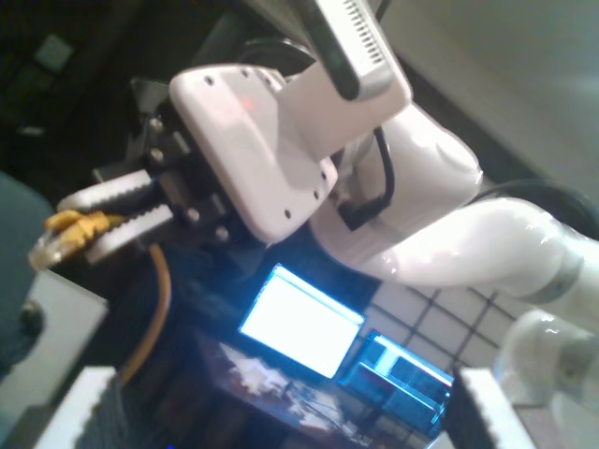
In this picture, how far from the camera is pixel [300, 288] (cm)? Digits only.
253.5

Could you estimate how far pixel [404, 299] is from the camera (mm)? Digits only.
2951

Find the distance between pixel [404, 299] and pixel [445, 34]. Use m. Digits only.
1.374

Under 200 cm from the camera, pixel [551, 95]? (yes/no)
No

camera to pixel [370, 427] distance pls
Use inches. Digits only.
98.2

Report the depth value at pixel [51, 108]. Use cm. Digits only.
275.1

